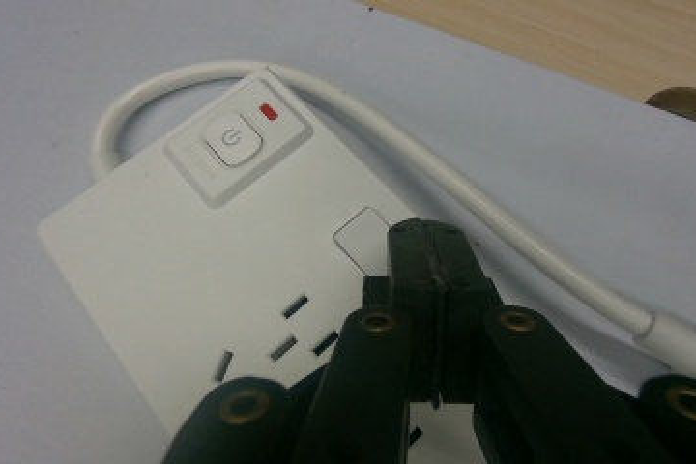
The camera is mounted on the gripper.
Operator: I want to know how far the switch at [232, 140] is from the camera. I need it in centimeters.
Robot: The switch at [232, 140] sits about 12.5 centimeters away.
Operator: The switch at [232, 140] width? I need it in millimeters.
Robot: Probably around 13 millimeters.
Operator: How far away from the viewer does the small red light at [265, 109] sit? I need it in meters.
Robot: The small red light at [265, 109] sits about 0.130 meters away.
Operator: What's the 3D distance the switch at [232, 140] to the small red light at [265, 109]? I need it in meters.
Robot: Close to 0.014 meters.
